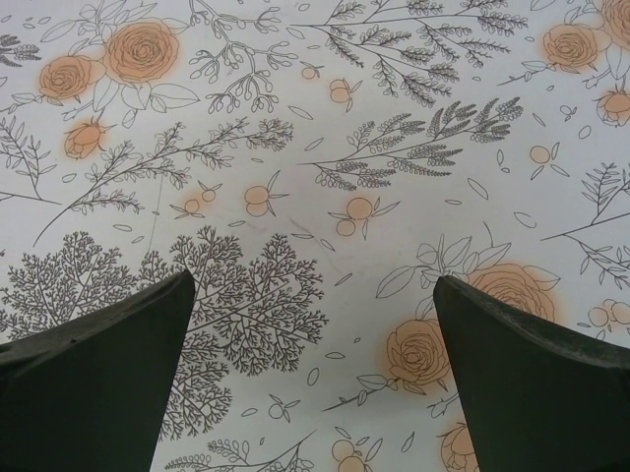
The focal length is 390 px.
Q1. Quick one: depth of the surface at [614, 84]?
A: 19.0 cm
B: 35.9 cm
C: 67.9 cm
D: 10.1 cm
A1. A: 19.0 cm

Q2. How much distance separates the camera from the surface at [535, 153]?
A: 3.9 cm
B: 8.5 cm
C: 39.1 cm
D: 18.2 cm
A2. D: 18.2 cm

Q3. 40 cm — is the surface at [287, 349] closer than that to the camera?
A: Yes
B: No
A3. A: Yes

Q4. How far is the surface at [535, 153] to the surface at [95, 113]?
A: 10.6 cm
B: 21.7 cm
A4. B: 21.7 cm

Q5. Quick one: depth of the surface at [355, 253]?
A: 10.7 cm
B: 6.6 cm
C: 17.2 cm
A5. C: 17.2 cm

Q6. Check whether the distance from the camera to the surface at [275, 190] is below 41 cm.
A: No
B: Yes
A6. B: Yes

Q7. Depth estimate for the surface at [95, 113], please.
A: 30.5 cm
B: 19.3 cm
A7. B: 19.3 cm

